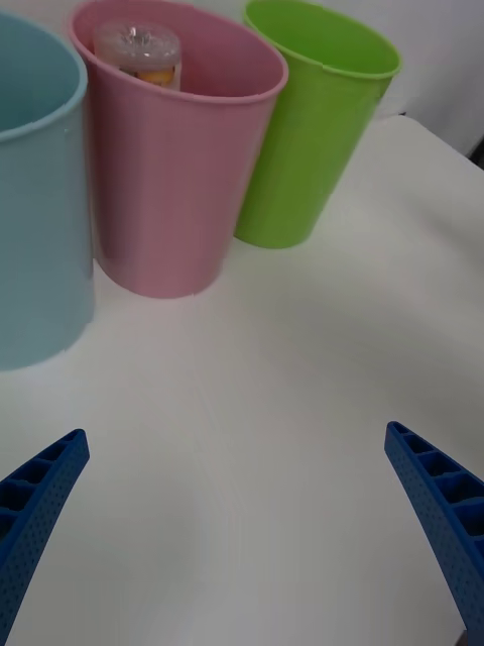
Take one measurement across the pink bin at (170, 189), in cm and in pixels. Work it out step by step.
Physical size ≈ 13.7 cm
Edge pixels: (92, 153), (264, 132)
Size in pixels = √((264 − 92)² + (153 − 132)²) = 173 px
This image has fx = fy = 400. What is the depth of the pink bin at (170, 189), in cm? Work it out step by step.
Depth = focal length × physical size / size in pixels = 400 × 13.7 / 173 = 31.7 cm
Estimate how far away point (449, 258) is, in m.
0.590
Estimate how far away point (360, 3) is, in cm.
57.9
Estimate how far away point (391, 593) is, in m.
0.318
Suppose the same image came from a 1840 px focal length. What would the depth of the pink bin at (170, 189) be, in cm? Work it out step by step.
Depth = focal length × physical size / size in pixels = 1840 × 13.7 / 173 = 145.7 cm
